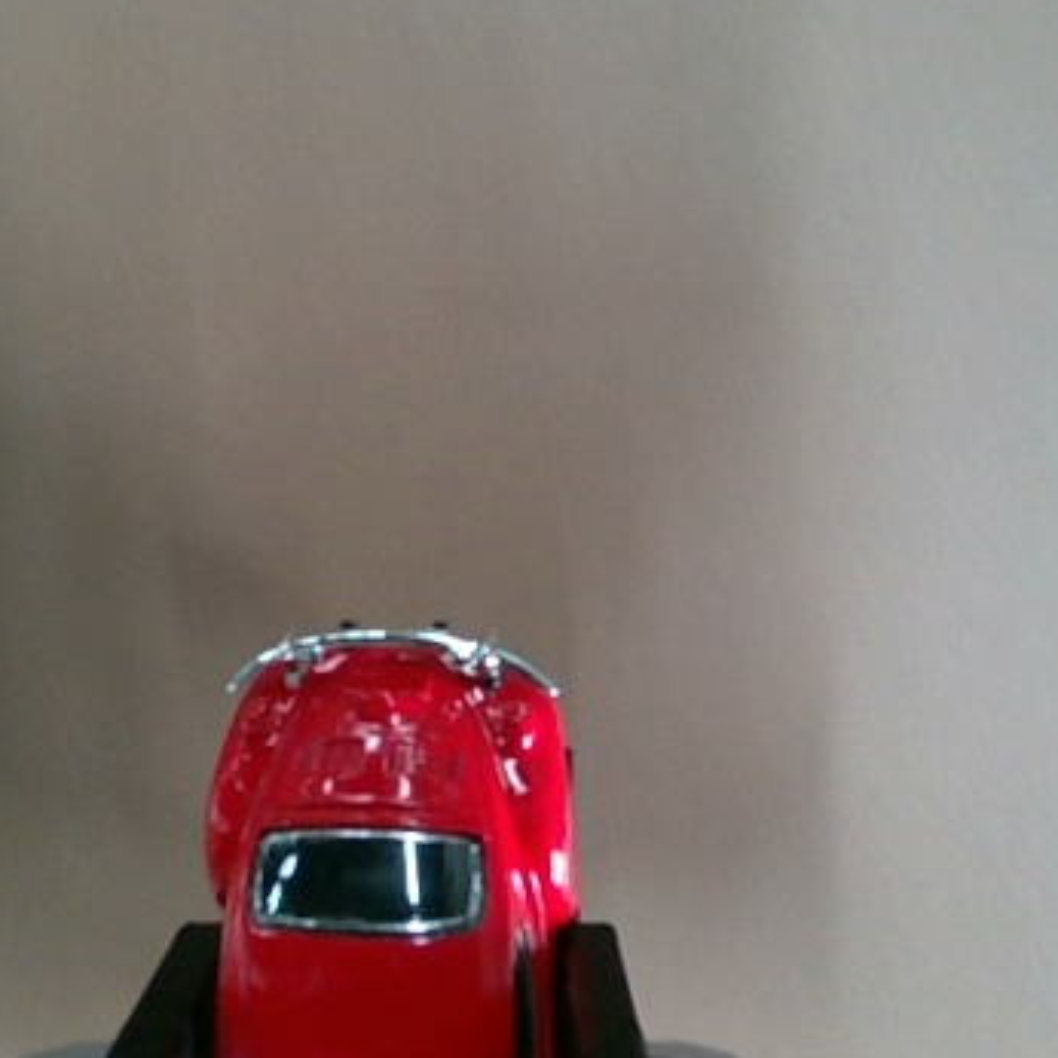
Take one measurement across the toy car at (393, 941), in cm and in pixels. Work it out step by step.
True size: about 3.8 cm
Edges: (224, 941), (554, 941)
Size in pixels = 554 - 224 = 330 px
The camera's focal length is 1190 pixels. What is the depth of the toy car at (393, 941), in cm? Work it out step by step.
Depth = focal length * true size / size in pixels = 1190 * 3.8 / 330 = 13.7 cm
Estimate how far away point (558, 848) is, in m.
0.140
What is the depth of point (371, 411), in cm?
17.0
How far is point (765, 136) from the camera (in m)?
0.155
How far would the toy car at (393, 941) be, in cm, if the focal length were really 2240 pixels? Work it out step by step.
Depth = focal length * true size / size in pixels = 2240 * 3.8 / 330 = 25.8 cm
